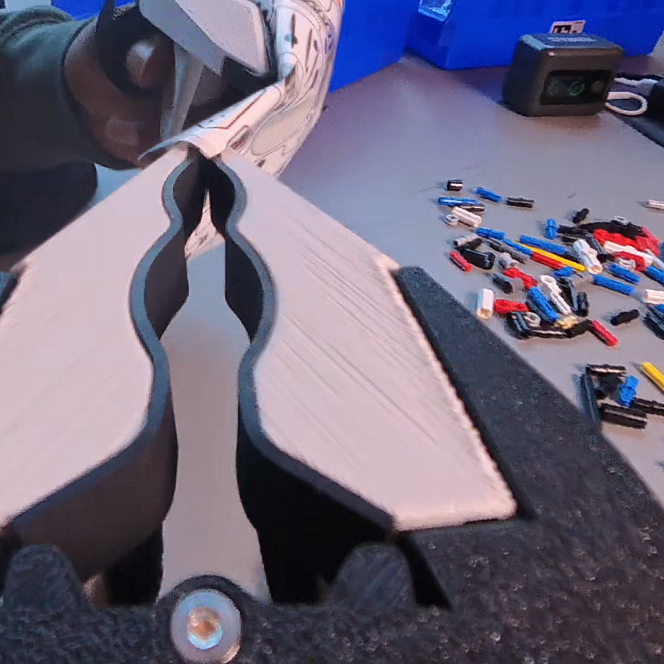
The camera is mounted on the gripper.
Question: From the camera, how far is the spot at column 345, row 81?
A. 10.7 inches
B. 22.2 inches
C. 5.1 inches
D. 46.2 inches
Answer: B. 22.2 inches

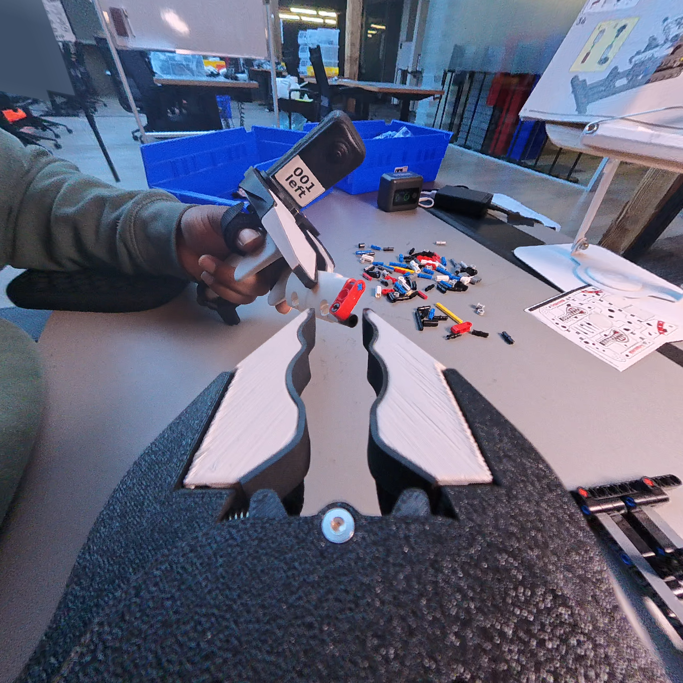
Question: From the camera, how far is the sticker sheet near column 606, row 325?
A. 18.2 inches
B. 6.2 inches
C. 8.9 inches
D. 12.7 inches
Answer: D. 12.7 inches

